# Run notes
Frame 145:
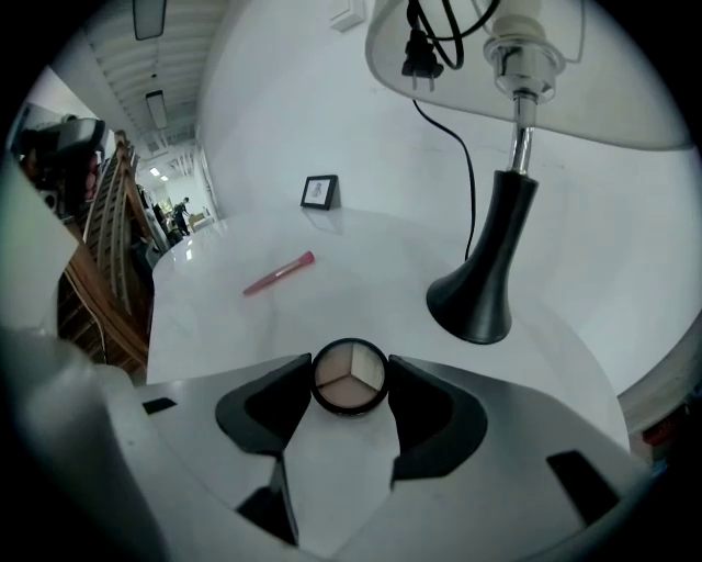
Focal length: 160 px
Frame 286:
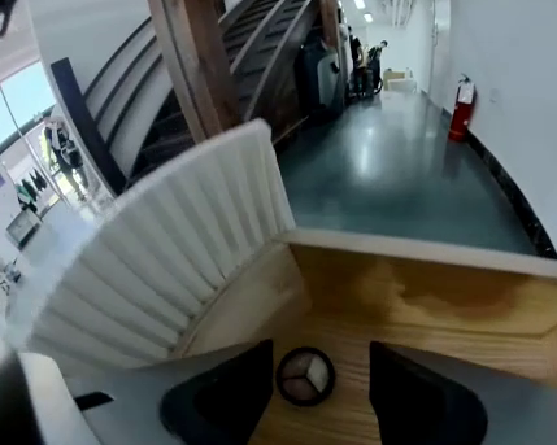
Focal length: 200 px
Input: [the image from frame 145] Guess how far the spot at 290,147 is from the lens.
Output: 54 cm
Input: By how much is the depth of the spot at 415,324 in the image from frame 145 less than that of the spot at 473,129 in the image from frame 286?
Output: 62 cm
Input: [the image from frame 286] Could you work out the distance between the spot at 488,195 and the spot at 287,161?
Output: 112 cm
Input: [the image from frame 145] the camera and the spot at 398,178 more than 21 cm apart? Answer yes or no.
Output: Yes
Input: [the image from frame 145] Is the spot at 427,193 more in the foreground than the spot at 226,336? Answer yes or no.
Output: No
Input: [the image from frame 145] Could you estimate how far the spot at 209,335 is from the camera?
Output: 20 cm
